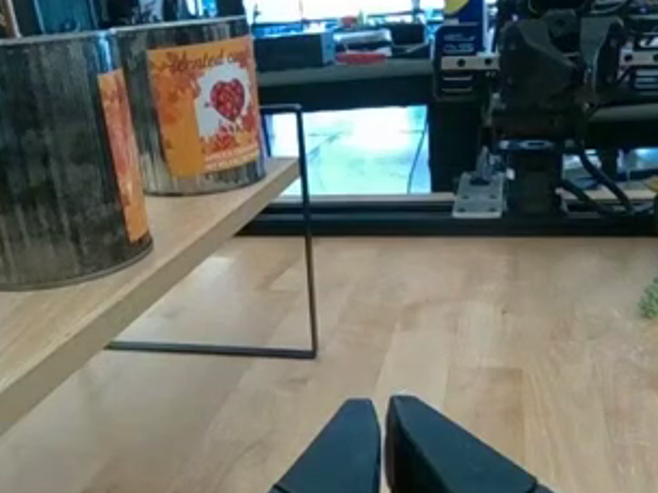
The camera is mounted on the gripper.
Determine whether the orange label near x=204, y=72 is narrower than 4 cm. Return a boolean.
false
